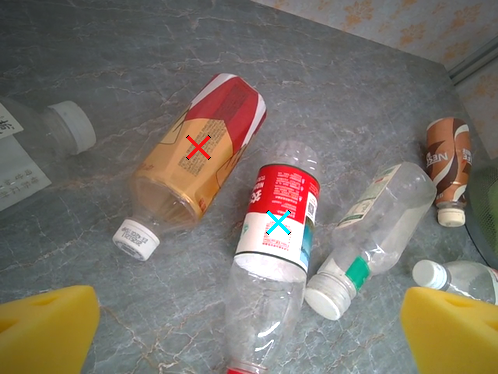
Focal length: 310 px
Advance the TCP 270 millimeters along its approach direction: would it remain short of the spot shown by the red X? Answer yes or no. No
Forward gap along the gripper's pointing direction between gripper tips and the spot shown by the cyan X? 149 millimeters
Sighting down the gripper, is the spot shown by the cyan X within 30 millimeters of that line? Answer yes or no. No
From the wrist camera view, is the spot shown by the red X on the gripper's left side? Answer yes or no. Yes
